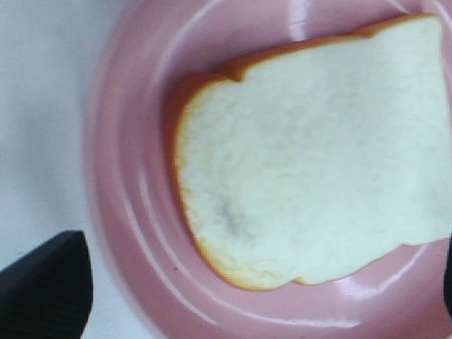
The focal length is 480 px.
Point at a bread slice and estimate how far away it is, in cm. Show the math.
Location: (312, 162)
Edges: (292, 44), (348, 274)
Size in pixels = √((348 − 292)² + (274 − 44)²) = 237 px
Physical size ≈ 10.3 cm
Distance = focal length × physical size / size in pixels = 480 × 10.3 / 237 = 20.9 cm
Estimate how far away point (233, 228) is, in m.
0.193
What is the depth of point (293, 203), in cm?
19.9
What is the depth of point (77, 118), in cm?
19.2
